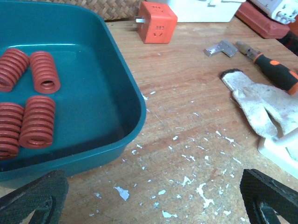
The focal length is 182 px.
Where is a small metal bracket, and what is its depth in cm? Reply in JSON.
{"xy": [222, 47], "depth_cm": 42.9}
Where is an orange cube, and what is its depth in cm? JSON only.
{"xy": [155, 21], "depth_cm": 33.7}
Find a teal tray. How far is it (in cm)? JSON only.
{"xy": [128, 89], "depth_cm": 20.7}
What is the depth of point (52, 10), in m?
0.259
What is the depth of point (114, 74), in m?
0.239
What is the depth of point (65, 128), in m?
0.216
